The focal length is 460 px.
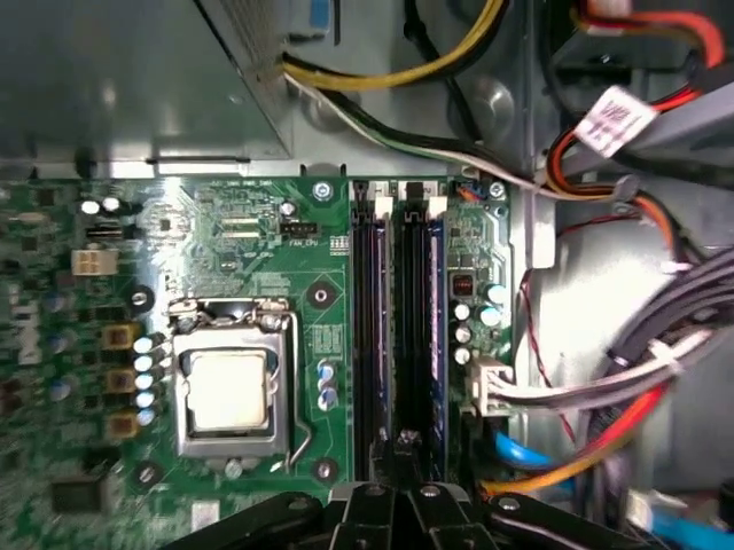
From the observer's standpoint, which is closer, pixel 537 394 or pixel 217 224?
pixel 537 394

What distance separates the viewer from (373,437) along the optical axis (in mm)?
187

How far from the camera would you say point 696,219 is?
0.155 metres

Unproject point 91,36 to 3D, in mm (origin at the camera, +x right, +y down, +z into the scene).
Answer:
(-52, -46, 85)

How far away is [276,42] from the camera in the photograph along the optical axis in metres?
0.159

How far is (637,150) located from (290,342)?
13.9 cm

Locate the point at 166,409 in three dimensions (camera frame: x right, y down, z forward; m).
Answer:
(-0.083, 0.053, 0.188)

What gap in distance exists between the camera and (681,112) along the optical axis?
107mm

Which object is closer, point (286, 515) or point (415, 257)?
point (286, 515)

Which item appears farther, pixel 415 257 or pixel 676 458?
pixel 676 458

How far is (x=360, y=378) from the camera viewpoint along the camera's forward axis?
0.188 metres

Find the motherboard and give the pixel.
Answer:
[241, 229]

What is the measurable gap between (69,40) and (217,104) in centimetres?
4.2

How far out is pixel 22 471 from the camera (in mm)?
189

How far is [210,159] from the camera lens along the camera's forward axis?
0.626 feet

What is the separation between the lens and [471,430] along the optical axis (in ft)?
0.579

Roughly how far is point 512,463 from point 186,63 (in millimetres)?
157

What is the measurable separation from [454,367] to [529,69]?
13.3cm
